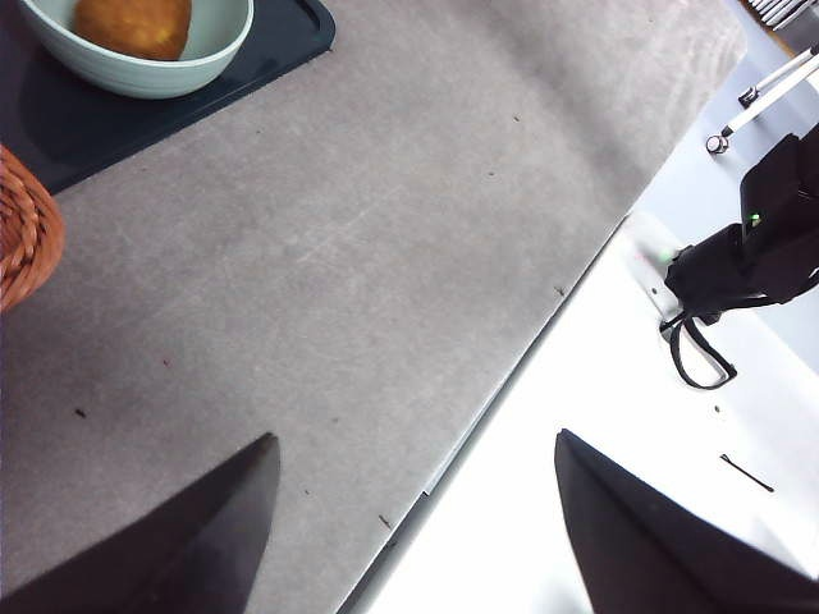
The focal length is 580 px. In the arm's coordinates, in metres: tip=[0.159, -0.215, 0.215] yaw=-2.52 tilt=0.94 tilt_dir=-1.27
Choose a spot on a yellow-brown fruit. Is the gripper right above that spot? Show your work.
Yellow-brown fruit: pixel (135, 22)
Where the gripper would land: (259, 553)
Offset right in the picture: about -0.109 m
Offset up in the picture: about 0.249 m
Picture right, in the arm's axes = (cos(yaw), sin(yaw)) = (cos(-2.52), sin(-2.52)) = (-0.813, -0.582)
Picture up, in the arm's axes = (-sin(yaw), cos(yaw)) = (0.582, -0.813)
Move = offset right * picture right + offset up * picture up = -0.109 * (-0.813, -0.582) + 0.249 * (0.582, -0.813) = (0.234, -0.139) m
Goal = tip + move = (0.159, -0.215) + (0.234, -0.139) = (0.393, -0.354) m
Distance to move = sqrt(0.234^2 + (-0.139)^2) = 0.272 m
Lined up (within 0.02 m)? 0.272 >= 0.02, so no
